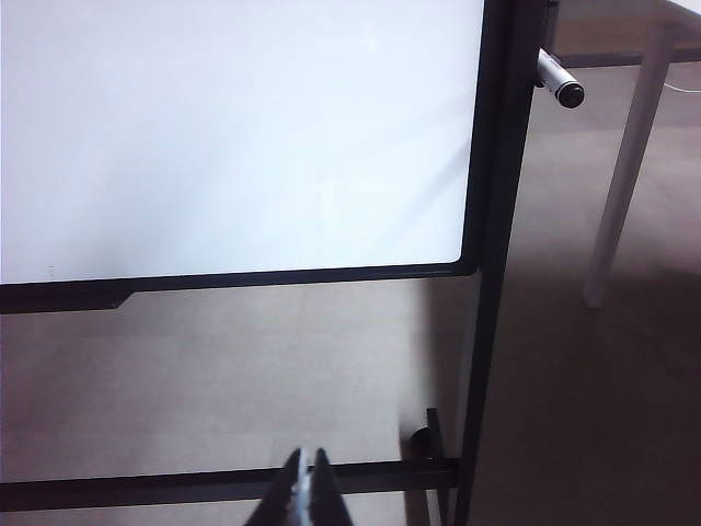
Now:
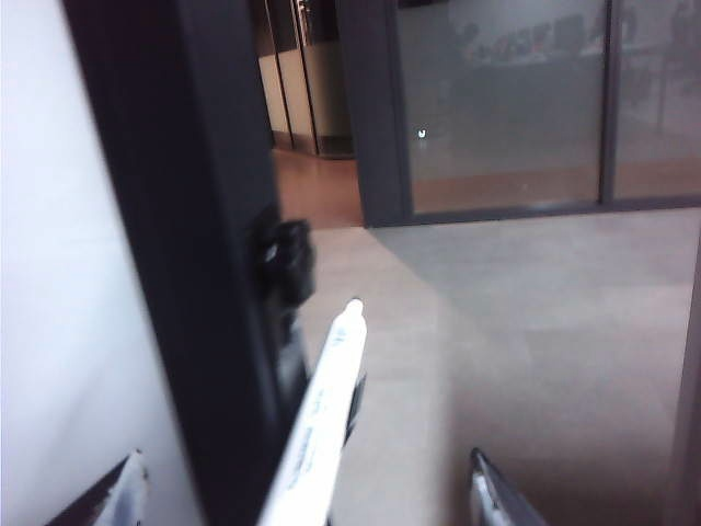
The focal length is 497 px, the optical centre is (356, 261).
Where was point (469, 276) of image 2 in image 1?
hidden
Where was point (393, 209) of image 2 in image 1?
hidden
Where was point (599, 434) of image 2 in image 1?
[537, 241]
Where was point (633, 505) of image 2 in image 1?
[562, 285]
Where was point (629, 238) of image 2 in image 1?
hidden
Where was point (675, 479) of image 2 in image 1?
[596, 260]
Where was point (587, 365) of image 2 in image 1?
[529, 193]
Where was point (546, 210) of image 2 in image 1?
hidden
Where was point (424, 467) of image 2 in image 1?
hidden
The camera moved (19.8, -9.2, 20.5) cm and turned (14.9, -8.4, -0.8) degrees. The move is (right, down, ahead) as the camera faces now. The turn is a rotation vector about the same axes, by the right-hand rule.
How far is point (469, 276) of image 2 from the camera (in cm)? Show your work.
In image 1: hidden, so can't triangulate
Depth by eye ≈ 226.5 cm
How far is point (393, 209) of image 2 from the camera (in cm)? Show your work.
In image 1: hidden, so can't triangulate
Depth by eye ≈ 282.4 cm
